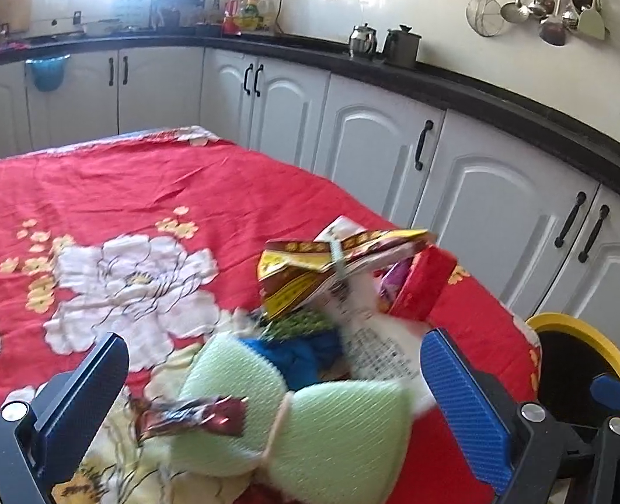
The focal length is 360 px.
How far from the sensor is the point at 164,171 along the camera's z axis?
0.479m

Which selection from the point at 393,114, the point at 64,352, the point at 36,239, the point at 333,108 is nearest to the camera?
the point at 64,352

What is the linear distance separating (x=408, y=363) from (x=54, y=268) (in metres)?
0.302

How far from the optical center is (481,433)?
0.244 feet

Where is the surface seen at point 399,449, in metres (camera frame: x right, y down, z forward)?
(0.054, 0.113, 0.181)

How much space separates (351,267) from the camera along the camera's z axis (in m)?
0.234

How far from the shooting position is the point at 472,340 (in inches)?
12.40

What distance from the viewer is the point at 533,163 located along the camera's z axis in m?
0.631

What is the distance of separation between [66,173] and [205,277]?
0.999 feet

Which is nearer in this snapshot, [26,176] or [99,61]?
[26,176]

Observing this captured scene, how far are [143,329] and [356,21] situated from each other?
1693 millimetres

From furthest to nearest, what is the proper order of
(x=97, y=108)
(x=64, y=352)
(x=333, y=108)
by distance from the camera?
(x=97, y=108), (x=333, y=108), (x=64, y=352)

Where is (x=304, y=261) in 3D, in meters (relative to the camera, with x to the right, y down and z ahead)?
(-0.004, 0.007, 0.240)

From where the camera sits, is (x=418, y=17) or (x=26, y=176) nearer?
(x=26, y=176)

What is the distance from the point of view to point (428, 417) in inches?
9.34

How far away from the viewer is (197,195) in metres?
0.437

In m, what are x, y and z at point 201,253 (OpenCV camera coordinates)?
(-0.105, 0.002, 0.339)

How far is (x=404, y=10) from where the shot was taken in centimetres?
124.9

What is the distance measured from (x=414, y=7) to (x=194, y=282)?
1492 mm

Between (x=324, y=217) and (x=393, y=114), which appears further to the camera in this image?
(x=393, y=114)

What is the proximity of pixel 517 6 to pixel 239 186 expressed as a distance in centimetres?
122.1

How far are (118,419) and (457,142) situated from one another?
815 mm

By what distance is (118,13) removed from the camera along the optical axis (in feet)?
4.787
